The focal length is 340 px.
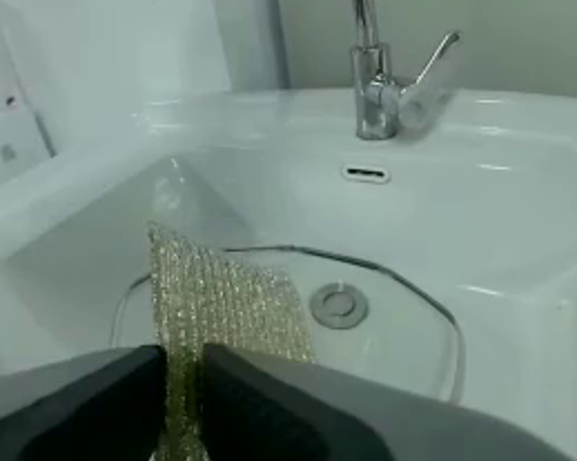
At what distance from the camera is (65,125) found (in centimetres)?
90.7

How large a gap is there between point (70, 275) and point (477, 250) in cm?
47.2

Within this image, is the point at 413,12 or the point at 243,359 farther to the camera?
the point at 413,12

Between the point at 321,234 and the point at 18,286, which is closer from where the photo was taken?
the point at 18,286

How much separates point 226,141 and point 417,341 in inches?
13.95

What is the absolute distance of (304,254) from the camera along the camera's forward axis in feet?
1.510

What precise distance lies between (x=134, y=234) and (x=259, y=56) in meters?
0.399

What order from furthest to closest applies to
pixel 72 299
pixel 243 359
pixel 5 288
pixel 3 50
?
pixel 3 50 > pixel 72 299 > pixel 5 288 > pixel 243 359

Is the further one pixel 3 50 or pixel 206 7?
pixel 3 50

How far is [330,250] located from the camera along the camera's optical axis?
452 mm

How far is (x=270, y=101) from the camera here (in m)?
0.501

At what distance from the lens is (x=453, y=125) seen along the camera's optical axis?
401 mm

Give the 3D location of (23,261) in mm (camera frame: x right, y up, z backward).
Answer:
(-301, -46, -312)

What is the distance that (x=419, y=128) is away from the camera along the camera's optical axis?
1.352ft

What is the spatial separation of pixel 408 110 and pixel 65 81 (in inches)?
36.90

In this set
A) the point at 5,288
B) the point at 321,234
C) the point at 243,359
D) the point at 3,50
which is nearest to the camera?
the point at 243,359

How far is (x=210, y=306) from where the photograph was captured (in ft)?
0.431

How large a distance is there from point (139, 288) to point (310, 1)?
0.549 metres

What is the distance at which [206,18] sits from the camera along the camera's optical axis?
1.547 ft

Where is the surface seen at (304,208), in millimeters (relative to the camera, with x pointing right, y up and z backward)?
(21, 29, -447)

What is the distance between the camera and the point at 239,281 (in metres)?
0.144

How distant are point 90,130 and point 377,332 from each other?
0.912 metres

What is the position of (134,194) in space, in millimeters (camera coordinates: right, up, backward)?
(-218, 49, -444)
